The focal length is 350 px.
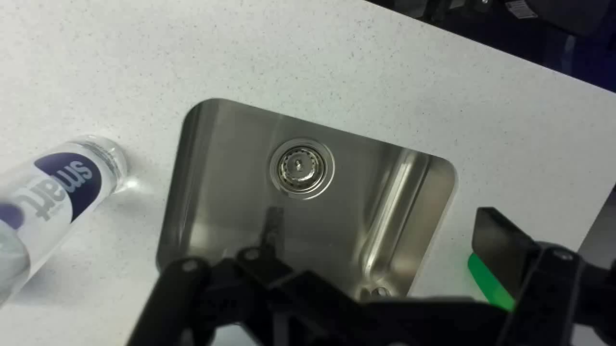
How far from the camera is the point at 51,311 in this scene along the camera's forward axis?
1.549 ft

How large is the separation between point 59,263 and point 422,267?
0.503 m

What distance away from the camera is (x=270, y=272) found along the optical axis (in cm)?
10.6

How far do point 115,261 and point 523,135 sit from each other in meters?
0.583

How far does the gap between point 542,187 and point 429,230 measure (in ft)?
0.577

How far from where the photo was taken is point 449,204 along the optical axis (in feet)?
1.698

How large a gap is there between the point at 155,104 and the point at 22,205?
0.638 feet

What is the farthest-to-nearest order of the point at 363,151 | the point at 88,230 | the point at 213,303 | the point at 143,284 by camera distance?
the point at 363,151, the point at 143,284, the point at 88,230, the point at 213,303

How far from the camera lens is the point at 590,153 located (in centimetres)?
52.4

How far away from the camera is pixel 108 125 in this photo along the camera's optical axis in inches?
16.12

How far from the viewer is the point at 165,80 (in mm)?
404

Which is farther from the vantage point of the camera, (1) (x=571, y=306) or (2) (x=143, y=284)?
(2) (x=143, y=284)

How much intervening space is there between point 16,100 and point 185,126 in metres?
0.176

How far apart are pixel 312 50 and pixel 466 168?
0.893 ft

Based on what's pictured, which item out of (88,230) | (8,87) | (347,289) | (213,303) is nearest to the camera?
(213,303)

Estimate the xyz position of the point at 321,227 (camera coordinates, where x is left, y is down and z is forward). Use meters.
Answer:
(-0.023, 0.100, 0.671)

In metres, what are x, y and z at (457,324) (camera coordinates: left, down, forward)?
(-0.036, 0.037, 0.087)

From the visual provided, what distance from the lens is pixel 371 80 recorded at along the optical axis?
44.1cm

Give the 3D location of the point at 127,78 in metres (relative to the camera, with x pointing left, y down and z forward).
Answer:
(0.205, -0.108, 0.397)

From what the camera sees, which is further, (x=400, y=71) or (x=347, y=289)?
(x=347, y=289)

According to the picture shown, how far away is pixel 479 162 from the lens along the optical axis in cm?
50.1

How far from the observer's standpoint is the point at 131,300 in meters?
0.485

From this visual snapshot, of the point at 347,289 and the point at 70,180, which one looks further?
the point at 347,289
